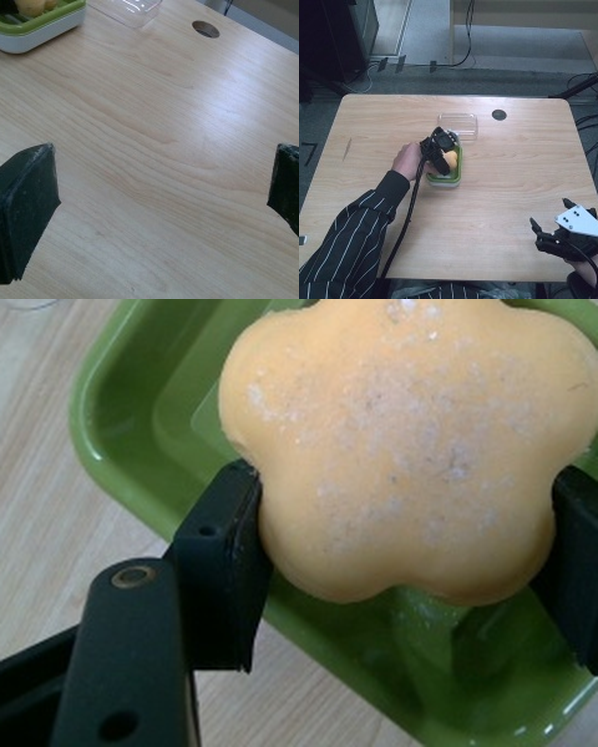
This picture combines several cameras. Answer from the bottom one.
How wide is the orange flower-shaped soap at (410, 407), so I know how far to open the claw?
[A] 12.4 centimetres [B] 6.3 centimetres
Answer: [B] 6.3 centimetres
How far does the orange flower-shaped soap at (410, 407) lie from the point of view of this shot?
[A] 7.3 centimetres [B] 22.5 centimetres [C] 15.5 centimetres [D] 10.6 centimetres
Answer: [A] 7.3 centimetres
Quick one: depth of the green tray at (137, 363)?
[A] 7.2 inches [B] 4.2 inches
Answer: [B] 4.2 inches
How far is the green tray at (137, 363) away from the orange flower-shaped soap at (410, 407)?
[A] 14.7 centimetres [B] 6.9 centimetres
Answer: [B] 6.9 centimetres
